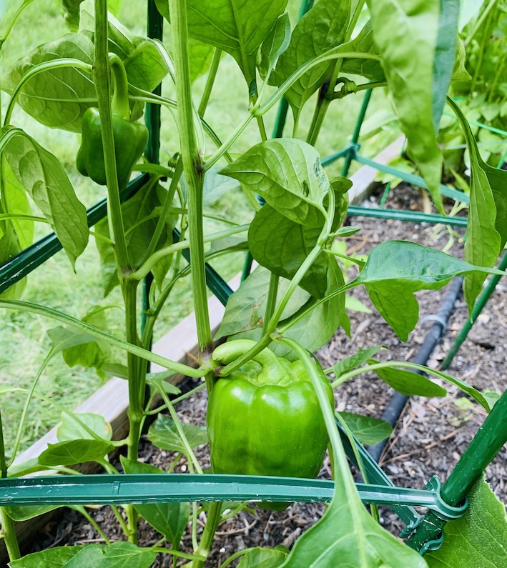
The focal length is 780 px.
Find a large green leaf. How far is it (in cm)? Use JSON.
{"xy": [407, 279], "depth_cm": 42.7}
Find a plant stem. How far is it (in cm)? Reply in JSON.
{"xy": [209, 81], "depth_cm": 55.8}
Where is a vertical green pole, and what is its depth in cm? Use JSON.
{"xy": [356, 133], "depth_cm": 111.5}
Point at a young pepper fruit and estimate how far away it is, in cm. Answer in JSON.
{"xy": [266, 418], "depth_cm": 48.7}
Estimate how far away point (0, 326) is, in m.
0.97
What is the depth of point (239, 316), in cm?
58.8
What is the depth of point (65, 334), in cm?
63.5
